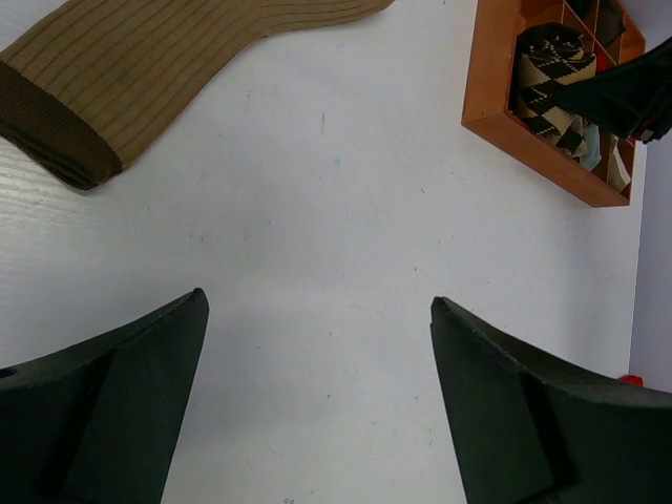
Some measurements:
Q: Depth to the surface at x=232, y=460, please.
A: About 28.8 cm
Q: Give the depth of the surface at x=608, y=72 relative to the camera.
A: About 36.9 cm
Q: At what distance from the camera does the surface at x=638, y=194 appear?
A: About 74.5 cm
